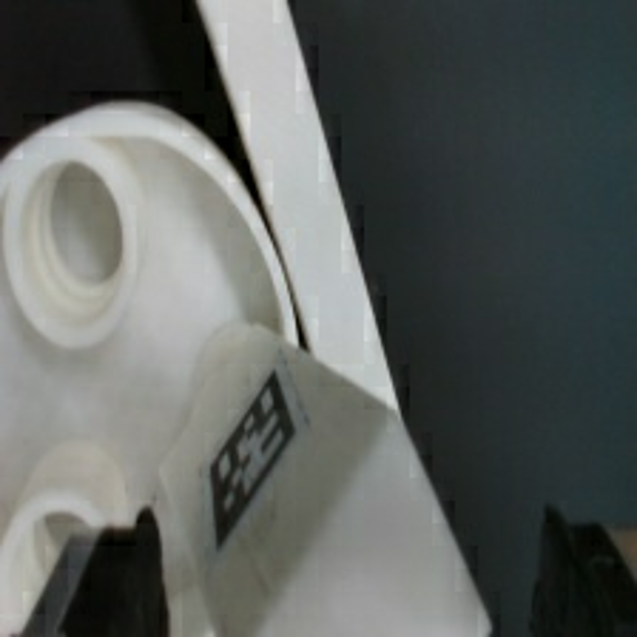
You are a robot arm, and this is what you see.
Tell me which of point 260,541 and point 331,268 sits nearer to the lens. Answer: point 260,541
State how much farther from the camera point 149,78 is than point 243,439. I need it in metres. Answer: approx. 0.038 m
Given point 129,408 and point 433,177, return the one closer to the camera. Answer: point 129,408
What depth would a depth sensor at the camera report for point 58,507 in metres? Answer: approx. 0.131 m
